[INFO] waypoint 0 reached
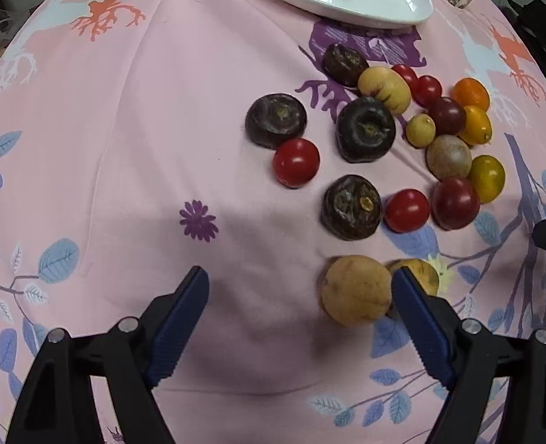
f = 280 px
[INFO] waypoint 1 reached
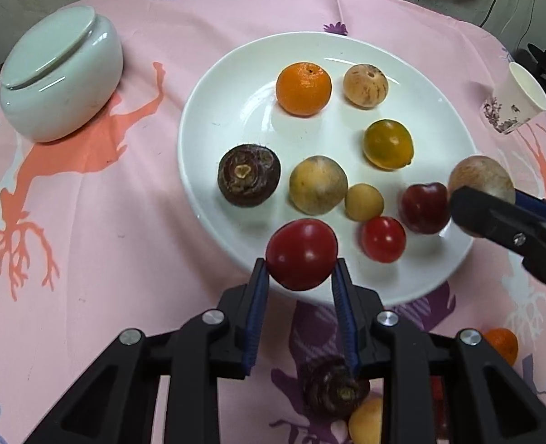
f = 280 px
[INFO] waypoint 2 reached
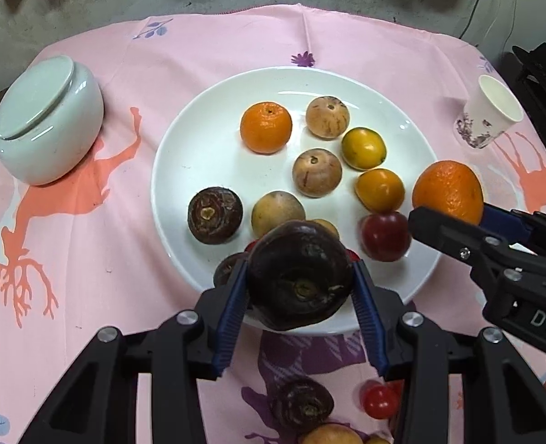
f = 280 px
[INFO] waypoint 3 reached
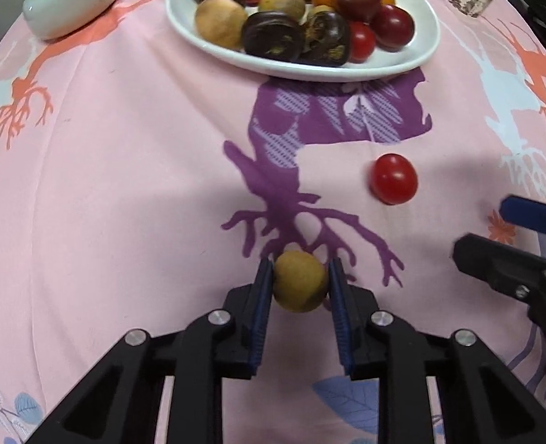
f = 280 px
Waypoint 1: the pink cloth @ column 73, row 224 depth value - 17.7 cm
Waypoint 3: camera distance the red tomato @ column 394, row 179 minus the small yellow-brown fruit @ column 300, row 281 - 3.1 cm
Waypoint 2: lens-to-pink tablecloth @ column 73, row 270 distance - 19.4 cm
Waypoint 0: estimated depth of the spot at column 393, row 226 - 17.7 cm
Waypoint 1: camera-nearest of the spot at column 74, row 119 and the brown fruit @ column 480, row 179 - The brown fruit @ column 480, row 179
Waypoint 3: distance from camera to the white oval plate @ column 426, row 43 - 17.4 cm
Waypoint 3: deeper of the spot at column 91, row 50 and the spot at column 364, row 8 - The spot at column 91, row 50
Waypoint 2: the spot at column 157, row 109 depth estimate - 25.4 cm
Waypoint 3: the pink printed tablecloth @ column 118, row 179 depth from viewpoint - 15.9 cm
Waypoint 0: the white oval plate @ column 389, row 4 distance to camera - 26.2 cm
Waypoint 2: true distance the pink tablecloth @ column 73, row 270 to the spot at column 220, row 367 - 20.2 cm
